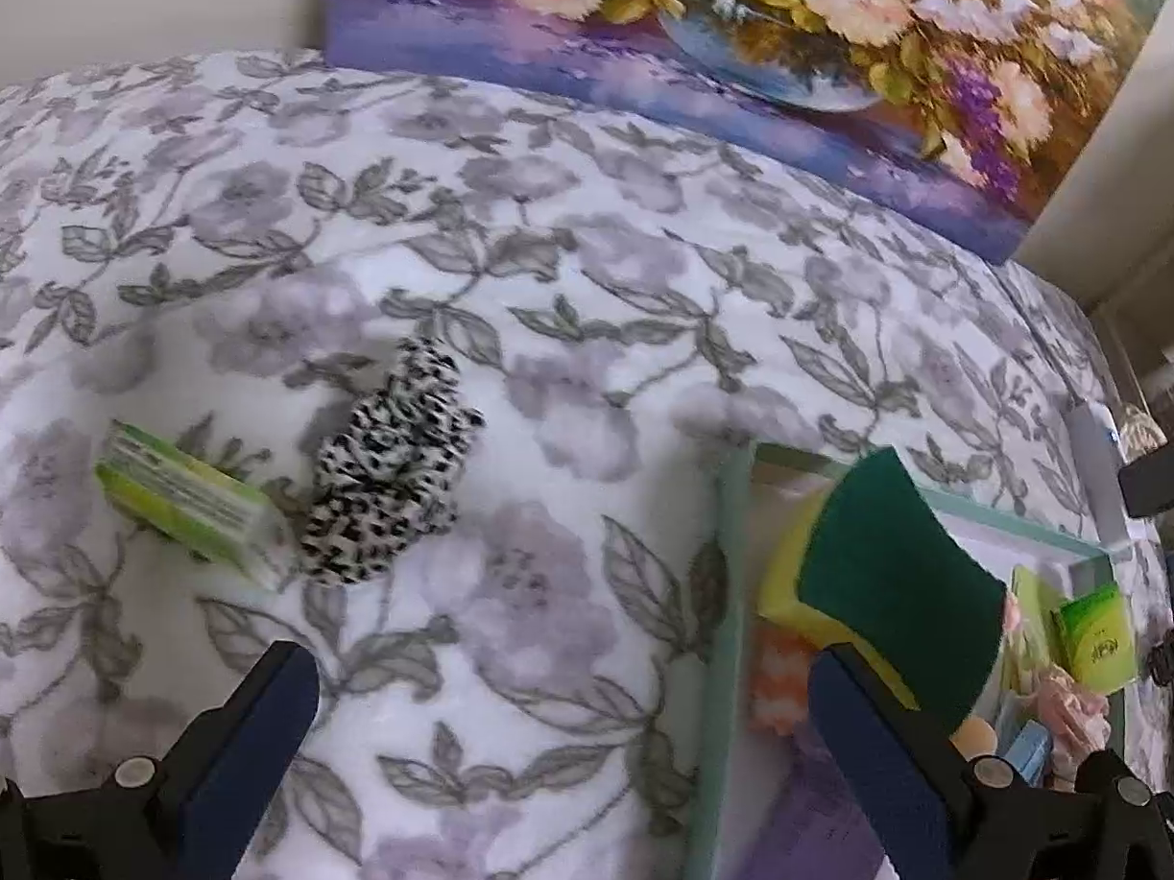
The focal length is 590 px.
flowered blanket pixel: (467, 225)
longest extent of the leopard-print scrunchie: 3.1 inches.
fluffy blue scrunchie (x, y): No fluffy blue scrunchie in this image.
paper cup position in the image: No paper cup visible.
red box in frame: Nope.
